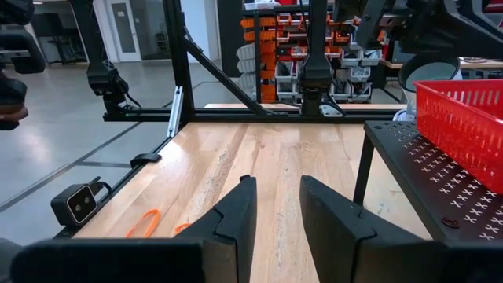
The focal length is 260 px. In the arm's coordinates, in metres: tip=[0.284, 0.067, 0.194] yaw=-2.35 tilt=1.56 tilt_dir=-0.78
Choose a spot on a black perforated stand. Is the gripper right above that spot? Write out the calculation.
Black perforated stand: at (458, 207)
Where the gripper would land: below the picture
Error right in the picture ≈ 0.133 m
Error up in the picture ≈ 0.056 m
Picture right, in the arm's axes = (cos(yaw), sin(yaw)) = (cos(-2.35), sin(-2.35)) = (-0.703, -0.711)
Picture up, in the arm's axes = (-sin(yaw), cos(yaw)) = (0.711, -0.703)
Move = error right · picture right + error up · picture up = 0.133 · (-0.703, -0.711) + 0.056 · (0.711, -0.703) = (-0.054, -0.134) m
New position = tip + move = (0.284, 0.067) + (-0.054, -0.134) = (0.230, -0.067) m
Length of the move = √((-0.054)² + (-0.134)²) = 0.144 m
Lined up (within 0.02 m)? 0.144 ≥ 0.02, so no
